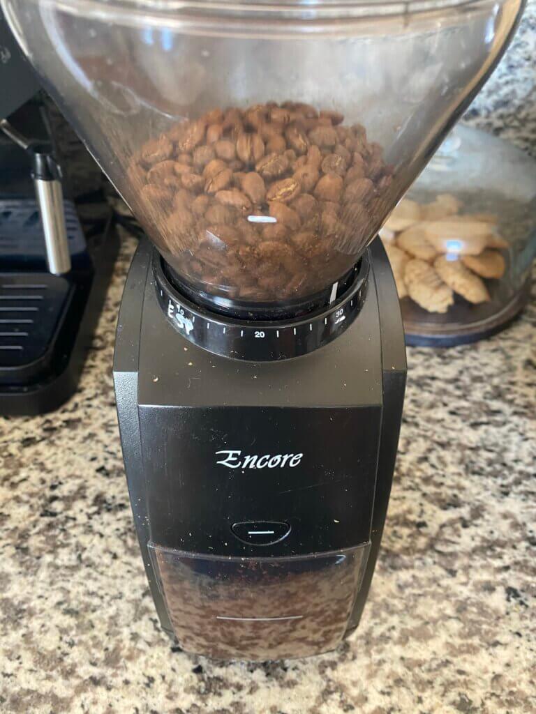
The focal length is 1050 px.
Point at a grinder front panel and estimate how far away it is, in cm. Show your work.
Pixel: (259, 523)
Edge pixels: (255, 657), (264, 409)
Size in pixels = √((264 − 255)² + (657 − 409)²) = 248 px
Actual size ≈ 13.0 cm
Depth = focal length × actual size ÷ size in pixels = 1050 × 13.0 ÷ 248 = 55.0 cm
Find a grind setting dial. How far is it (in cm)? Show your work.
Pixel: (260, 331)
Edge pixels: (168, 321), (356, 314)
Size in pixels = √((356 − 168)² + (321 − 314)²) = 188 px
Actual size ≈ 9.5 cm
Depth = focal length × actual size ÷ size in pixels = 1050 × 9.5 ÷ 188 = 53.1 cm
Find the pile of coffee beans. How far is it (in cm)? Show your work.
Pixel: (261, 198)
Edge pixels: (132, 202), (385, 196)
Size in pixels = √((385 − 132)² + (202 − 196)²) = 253 px
Actual size ≈ 12.1 cm
Depth = focal length × actual size ÷ size in pixels = 1050 × 12.1 ÷ 253 = 50.2 cm
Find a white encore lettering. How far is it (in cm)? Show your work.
Pixel: (257, 459)
Edge pixels: (216, 461), (300, 460)
Size in pixels = √((300 − 216)² + (461 − 460)²) = 84 px
Actual size ≈ 4.2 cm
Depth = focal length × actual size ÷ size in pixels = 1050 × 4.2 ÷ 84 = 52.5 cm
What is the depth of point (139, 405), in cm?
51.5
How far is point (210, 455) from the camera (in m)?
0.525
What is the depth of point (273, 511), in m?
0.543
